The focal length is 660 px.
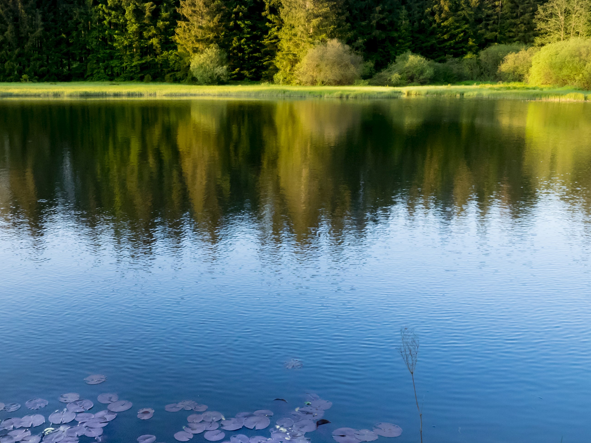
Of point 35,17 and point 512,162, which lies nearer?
point 512,162

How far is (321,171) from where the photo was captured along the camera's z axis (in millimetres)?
17977

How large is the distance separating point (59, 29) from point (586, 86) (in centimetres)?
5616

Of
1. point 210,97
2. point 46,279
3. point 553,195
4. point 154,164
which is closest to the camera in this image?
point 46,279

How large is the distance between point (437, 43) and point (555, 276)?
7392 centimetres

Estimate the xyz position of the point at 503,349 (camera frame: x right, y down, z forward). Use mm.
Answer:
(2234, 1382, 7299)

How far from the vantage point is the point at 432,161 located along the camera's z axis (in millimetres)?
19951

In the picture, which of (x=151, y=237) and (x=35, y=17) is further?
(x=35, y=17)

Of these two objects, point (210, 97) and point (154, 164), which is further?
point (210, 97)

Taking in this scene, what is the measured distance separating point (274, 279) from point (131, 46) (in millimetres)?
70959

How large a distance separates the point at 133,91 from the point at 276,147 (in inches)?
1473

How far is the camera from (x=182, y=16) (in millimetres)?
74568

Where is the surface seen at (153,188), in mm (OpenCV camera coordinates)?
(-3358, -776, 15363)

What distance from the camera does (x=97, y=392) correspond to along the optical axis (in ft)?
19.7

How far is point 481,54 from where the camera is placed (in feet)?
241

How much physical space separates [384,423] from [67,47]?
258ft

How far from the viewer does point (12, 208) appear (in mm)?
13508

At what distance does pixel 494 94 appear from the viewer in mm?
54310

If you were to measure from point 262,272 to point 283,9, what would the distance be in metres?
66.2

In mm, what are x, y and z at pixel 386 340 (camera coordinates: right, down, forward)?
(996, 1315, 7399)

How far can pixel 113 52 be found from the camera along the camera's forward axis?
75.6m

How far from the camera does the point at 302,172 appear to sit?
699 inches

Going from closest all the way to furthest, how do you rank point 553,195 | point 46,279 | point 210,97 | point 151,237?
point 46,279 < point 151,237 < point 553,195 < point 210,97
